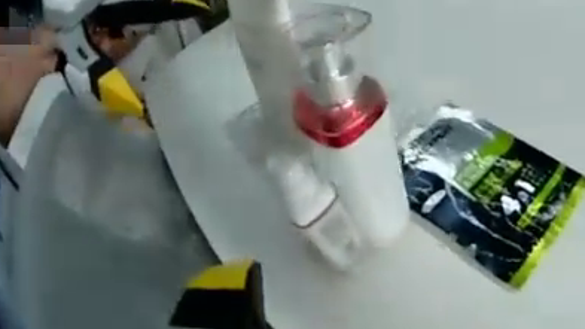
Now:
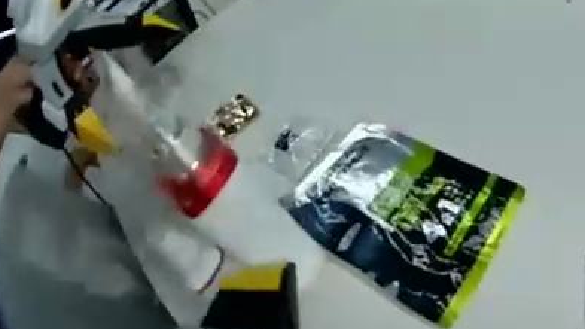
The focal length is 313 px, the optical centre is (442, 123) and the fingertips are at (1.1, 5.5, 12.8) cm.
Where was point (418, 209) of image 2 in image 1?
[497, 185]
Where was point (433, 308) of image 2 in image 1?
[506, 271]
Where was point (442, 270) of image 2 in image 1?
[516, 239]
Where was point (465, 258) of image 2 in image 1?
[535, 231]
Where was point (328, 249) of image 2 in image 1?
[413, 210]
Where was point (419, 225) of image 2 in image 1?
[497, 198]
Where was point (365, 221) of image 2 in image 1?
[449, 189]
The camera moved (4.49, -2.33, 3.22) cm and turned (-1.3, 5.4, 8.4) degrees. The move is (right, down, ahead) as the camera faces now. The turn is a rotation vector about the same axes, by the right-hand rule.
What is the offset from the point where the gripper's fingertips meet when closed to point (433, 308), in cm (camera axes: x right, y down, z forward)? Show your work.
Same point in image 1: (506, 271)
Lens distortion: too large to triangulate
Depth by eye: about 16.9 cm
Right of the camera: about -0.5 cm
Down from the camera: about 11.5 cm
From the fingertips = (right, down, depth) - fingertips = (-0.5, 11.5, 16.9) - (1.1, 5.5, 12.8) = (-1.6, 6.0, 4.1) cm
Between the fingers? no
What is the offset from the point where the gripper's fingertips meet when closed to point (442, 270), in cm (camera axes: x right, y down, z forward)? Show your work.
Same point in image 1: (516, 239)
Lens distortion: too large to triangulate
Depth by eye: about 18.7 cm
Right of the camera: about 0.0 cm
Down from the camera: about 9.5 cm
From the fingertips = (right, down, depth) - fingertips = (0.0, 9.5, 18.7) - (1.1, 5.5, 12.8) = (-1.1, 4.0, 5.9) cm
Between the fingers? no
